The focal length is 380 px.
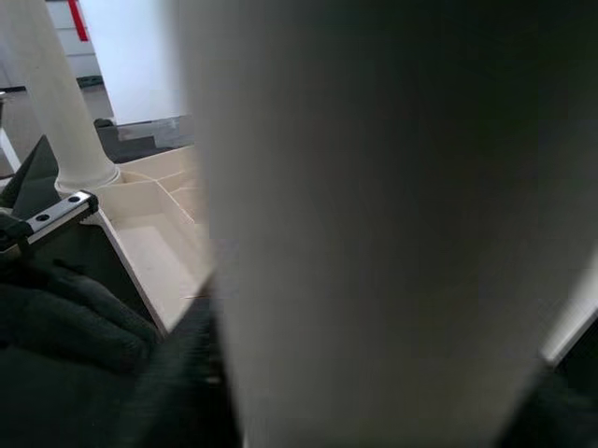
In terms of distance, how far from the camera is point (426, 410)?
0.06 m

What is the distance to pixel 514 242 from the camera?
50 mm

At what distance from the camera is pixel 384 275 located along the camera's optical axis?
5.3 centimetres

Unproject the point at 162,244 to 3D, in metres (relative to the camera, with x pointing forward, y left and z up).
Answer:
(0.321, 0.116, -0.020)

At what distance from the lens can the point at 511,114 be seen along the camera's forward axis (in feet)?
0.14

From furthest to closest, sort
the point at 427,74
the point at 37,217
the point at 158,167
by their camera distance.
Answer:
the point at 158,167
the point at 37,217
the point at 427,74

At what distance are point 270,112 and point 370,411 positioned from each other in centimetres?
5.4

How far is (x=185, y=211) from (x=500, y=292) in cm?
30.9

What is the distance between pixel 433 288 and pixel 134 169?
1.355 ft

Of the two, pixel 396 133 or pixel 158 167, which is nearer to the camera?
pixel 396 133

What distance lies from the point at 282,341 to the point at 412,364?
2.1cm

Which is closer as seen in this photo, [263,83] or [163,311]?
[263,83]

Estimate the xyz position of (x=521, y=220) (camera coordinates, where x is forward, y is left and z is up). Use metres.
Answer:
(0.049, -0.029, 0.000)

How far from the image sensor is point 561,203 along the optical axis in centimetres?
4.9

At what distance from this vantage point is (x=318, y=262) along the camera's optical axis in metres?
0.06

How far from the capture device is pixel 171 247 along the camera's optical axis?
316mm

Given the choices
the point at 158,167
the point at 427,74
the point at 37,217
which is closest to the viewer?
the point at 427,74

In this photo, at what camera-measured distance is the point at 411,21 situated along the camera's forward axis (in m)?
0.04

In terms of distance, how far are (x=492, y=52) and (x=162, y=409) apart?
0.07 meters

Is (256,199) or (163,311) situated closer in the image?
(256,199)

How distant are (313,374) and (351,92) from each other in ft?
0.16

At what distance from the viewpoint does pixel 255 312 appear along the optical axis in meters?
0.06

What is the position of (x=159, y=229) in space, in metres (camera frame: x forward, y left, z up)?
(0.341, 0.126, -0.008)
